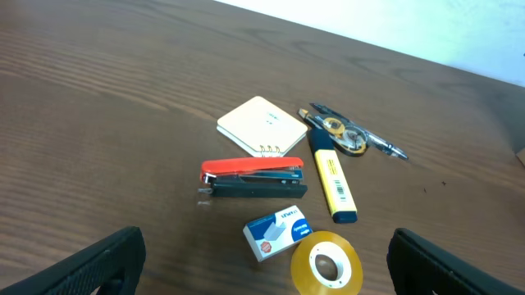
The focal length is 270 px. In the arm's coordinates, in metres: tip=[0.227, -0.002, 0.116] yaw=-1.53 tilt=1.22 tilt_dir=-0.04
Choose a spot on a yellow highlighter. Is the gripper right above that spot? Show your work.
Yellow highlighter: pixel (341, 206)
Where the gripper would land: below the image
Offset right in the image ≈ 0.103 m
Offset up in the image ≈ 0.094 m
Image right, in the arm's axes = (cos(yaw), sin(yaw)) = (cos(-1.53), sin(-1.53)) = (0.041, -0.999)
Image up, in the arm's axes = (-sin(yaw), cos(yaw)) = (0.999, 0.041)
Move = offset right * image right + offset up * image up = 0.103 * (0.041, -0.999) + 0.094 * (0.999, 0.041) = (0.098, -0.099) m
New position = tip + move = (0.227, -0.002) + (0.098, -0.099) = (0.325, -0.101) m
Length of the move = sqrt(0.098^2 + (-0.099)^2) = 0.139 m
Lined up (within 0.02 m)? 0.139 >= 0.02, so no
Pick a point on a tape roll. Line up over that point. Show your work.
Tape roll: pixel (323, 242)
Where the gripper would land: below the image
Offset right in the image ≈ 0.077 m
Offset up in the image ≈ 0.053 m
Image right, in the arm's axes = (cos(yaw), sin(yaw)) = (cos(-1.53), sin(-1.53)) = (0.041, -0.999)
Image up, in the arm's axes = (-sin(yaw), cos(yaw)) = (0.999, 0.041)
Move = offset right * image right + offset up * image up = 0.077 * (0.041, -0.999) + 0.053 * (0.999, 0.041) = (0.056, -0.075) m
New position = tip + move = (0.227, -0.002) + (0.056, -0.075) = (0.283, -0.077) m
Length of the move = sqrt(0.056^2 + (-0.075)^2) = 0.094 m
Already lined up (within 0.02 m)? 0.094 >= 0.02, so no
